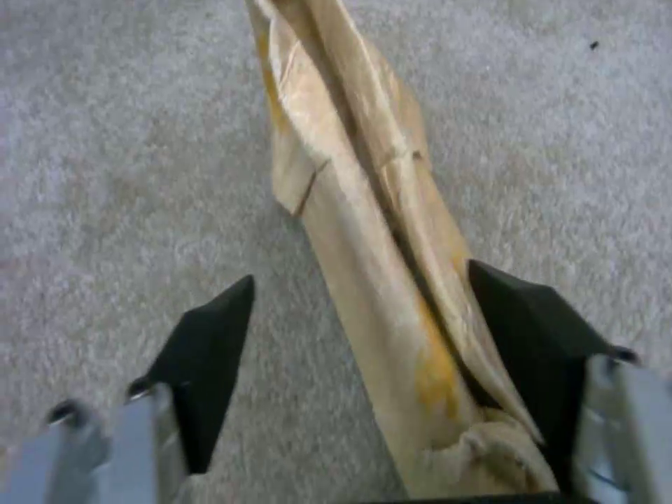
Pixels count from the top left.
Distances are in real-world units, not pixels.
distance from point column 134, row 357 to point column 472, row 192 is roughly 170mm
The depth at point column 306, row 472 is 127mm.
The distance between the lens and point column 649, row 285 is 167mm.
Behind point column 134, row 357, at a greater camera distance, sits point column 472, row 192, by 44mm.
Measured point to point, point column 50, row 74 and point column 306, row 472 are 221mm apart.
